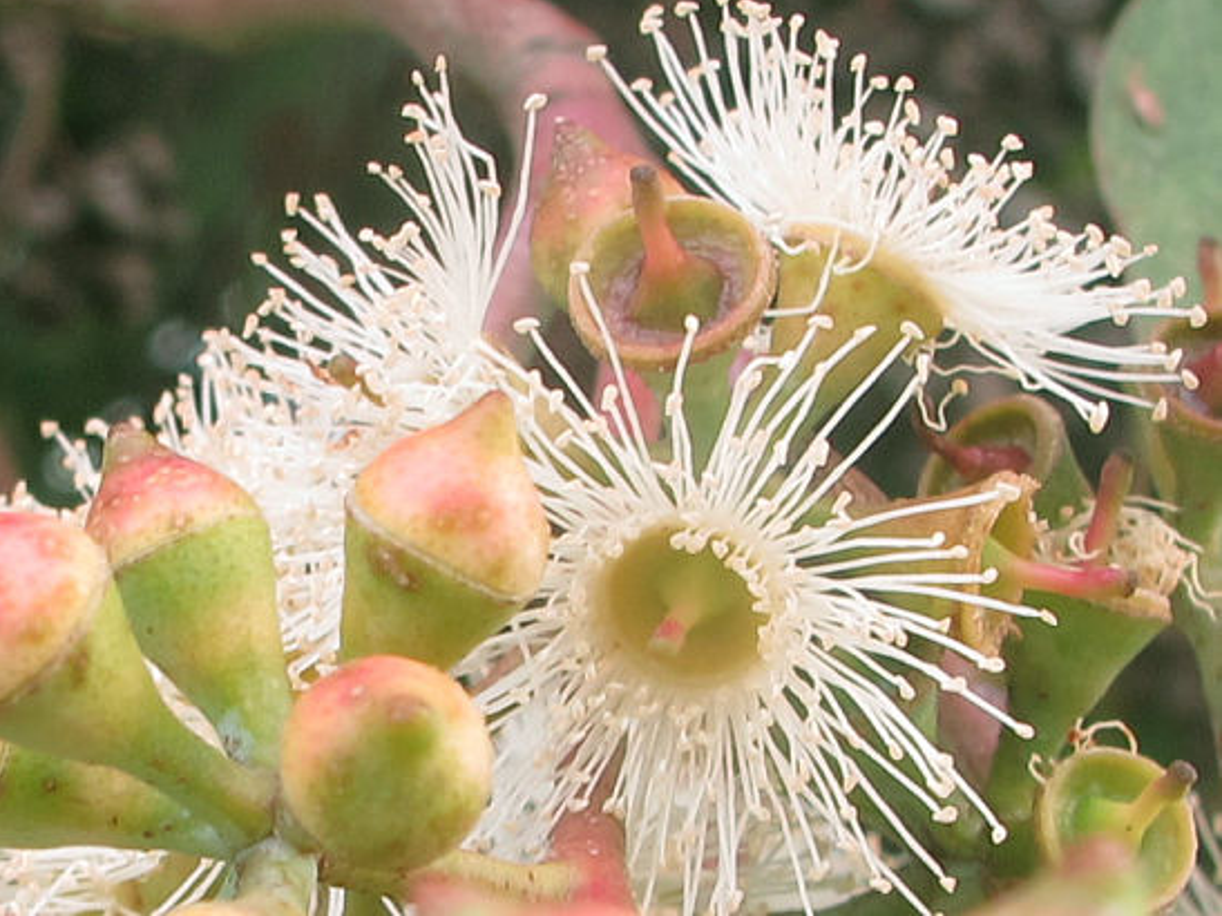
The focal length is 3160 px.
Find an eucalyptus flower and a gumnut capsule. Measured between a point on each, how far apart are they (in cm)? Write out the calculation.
Eucalyptus flower: pixel (347, 356), depth ≈ 14.3 cm
Gumnut capsule: pixel (48, 655), depth ≈ 10.6 cm
Offset in the image plane ≈ 1.3 cm
Depth offset = 14.3 − 10.6 = 3.7 cm
Straight-line distance = √(offset in the image plane² + depth offset²) = √(1.3² + 3.7²) = 3.9 cm
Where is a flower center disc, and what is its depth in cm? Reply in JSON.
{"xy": [678, 611], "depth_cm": 12.9}
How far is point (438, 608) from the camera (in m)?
0.11
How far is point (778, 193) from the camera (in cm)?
14.0
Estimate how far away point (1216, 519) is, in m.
0.14
